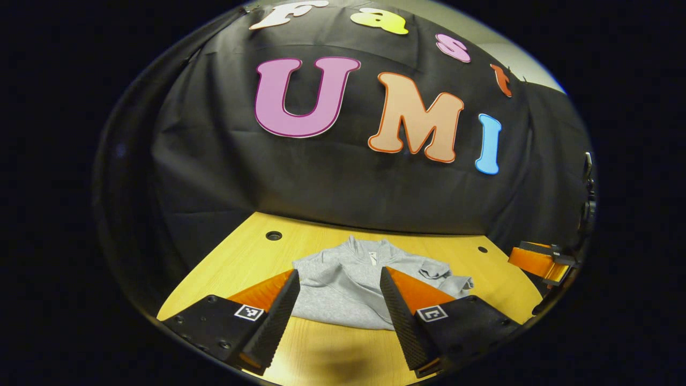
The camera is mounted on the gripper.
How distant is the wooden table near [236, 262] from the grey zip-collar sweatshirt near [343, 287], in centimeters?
My estimate is 27.0 centimeters.
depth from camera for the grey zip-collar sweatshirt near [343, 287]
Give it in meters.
That's 0.315 meters.
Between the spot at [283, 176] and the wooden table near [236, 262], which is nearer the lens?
The wooden table near [236, 262], it seems.
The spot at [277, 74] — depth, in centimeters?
It's roughly 37.3 centimeters from the lens.
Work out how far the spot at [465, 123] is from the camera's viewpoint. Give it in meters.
That's 0.429 meters.
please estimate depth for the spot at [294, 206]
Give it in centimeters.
It's 57.4 centimeters away.
